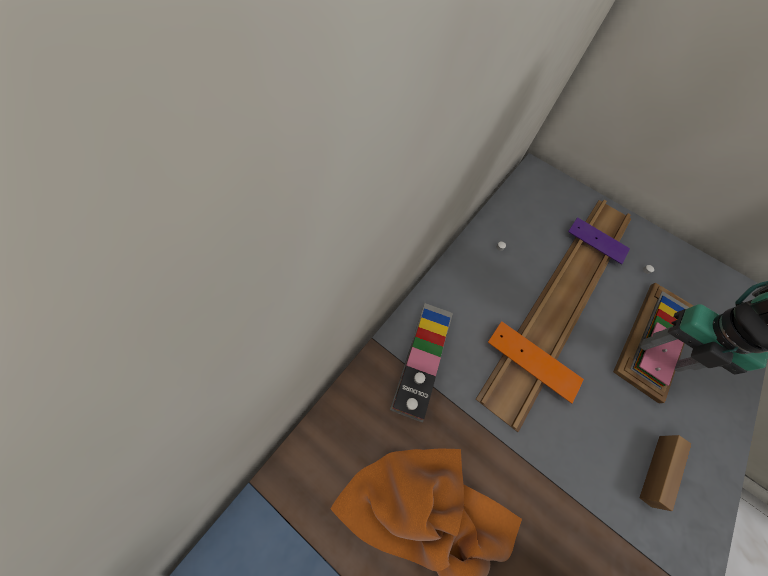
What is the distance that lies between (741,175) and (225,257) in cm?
97.3

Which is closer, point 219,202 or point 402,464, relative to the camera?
point 219,202

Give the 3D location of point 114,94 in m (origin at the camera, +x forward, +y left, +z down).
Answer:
(0.086, 0.071, -0.051)

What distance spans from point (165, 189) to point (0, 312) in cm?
5.8

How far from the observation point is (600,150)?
0.793 meters

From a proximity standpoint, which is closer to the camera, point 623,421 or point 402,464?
point 402,464

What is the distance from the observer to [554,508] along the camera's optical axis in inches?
20.55

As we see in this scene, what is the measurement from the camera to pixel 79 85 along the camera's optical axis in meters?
0.079

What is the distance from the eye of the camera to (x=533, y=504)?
1.712 ft

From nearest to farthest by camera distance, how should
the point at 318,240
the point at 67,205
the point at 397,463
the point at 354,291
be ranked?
the point at 67,205, the point at 318,240, the point at 354,291, the point at 397,463

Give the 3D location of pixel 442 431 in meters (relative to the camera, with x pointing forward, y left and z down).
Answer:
(0.558, -0.100, 0.246)

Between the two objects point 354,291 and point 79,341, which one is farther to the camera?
point 354,291

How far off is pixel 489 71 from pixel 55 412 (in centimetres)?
38.0

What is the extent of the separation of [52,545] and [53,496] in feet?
0.192

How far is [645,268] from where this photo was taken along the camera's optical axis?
0.739 metres

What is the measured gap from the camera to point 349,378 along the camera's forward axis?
0.583 meters

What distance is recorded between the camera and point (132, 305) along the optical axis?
13.2 centimetres

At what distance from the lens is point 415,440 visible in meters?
0.548

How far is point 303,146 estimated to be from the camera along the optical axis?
15.8 cm

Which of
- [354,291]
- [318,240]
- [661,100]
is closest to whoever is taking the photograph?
[318,240]

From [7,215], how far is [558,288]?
30.57 inches

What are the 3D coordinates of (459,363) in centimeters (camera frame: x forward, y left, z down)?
(61.3, -14.2, 14.2)

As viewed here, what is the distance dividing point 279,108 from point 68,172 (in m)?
0.074
